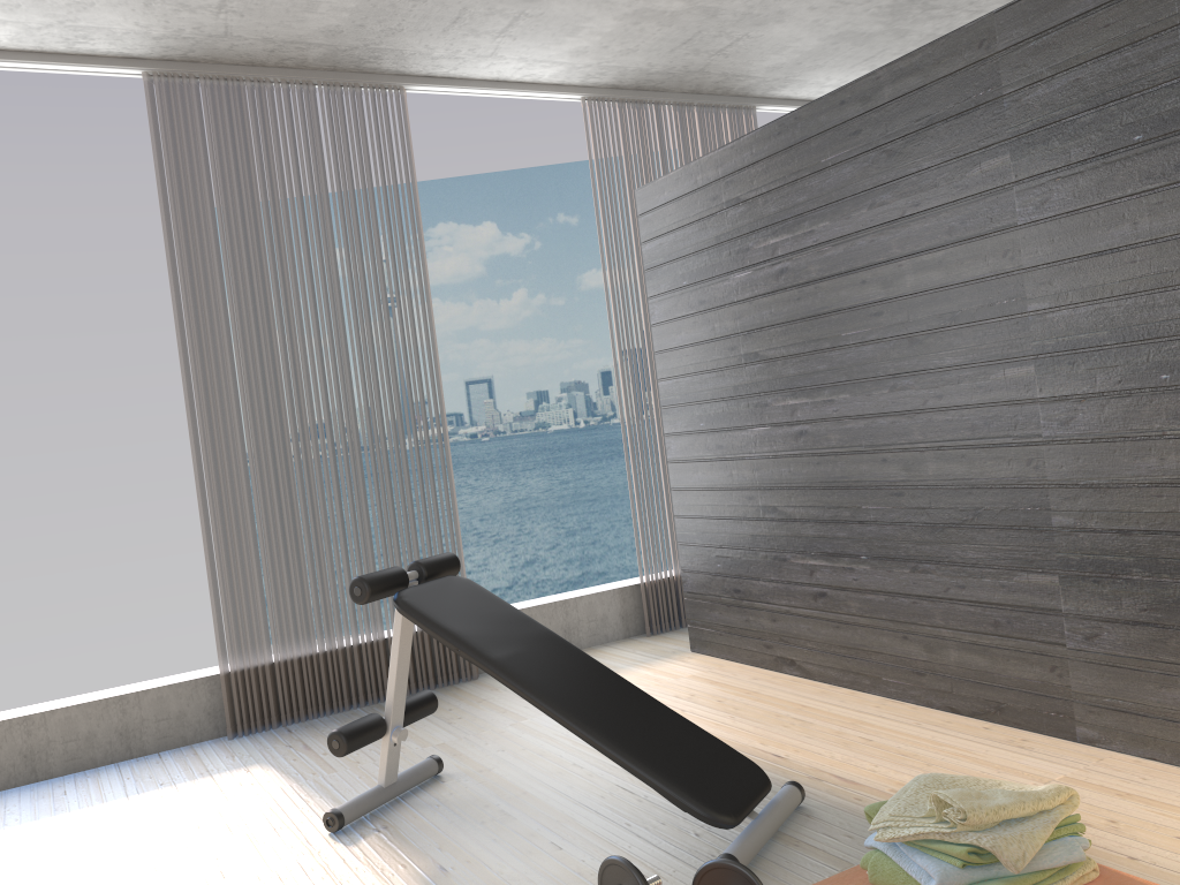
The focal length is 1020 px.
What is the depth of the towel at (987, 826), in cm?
226.8
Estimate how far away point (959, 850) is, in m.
2.252
